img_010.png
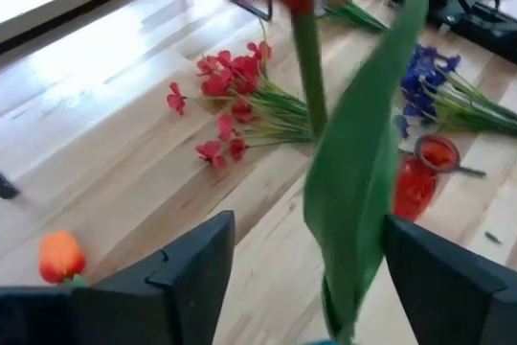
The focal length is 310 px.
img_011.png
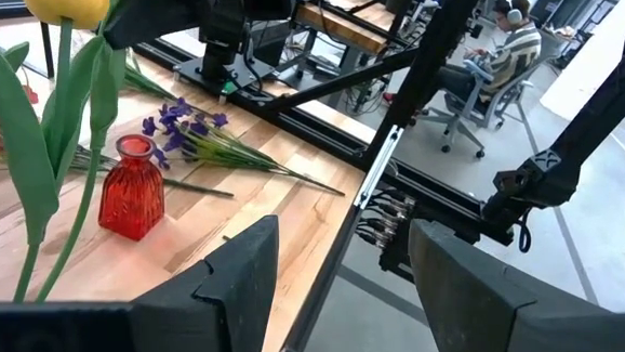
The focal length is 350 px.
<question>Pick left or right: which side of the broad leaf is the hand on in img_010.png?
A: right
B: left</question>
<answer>B</answer>
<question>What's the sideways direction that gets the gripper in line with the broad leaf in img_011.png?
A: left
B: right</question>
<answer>A</answer>
